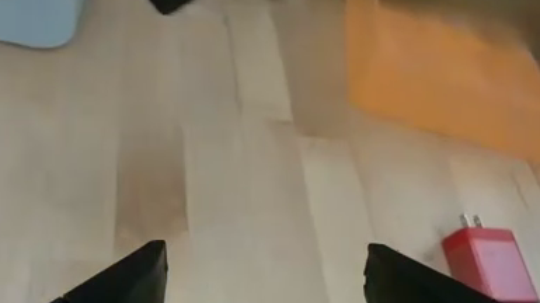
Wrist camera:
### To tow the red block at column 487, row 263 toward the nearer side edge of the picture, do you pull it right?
yes

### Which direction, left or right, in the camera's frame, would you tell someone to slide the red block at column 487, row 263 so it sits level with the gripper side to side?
left

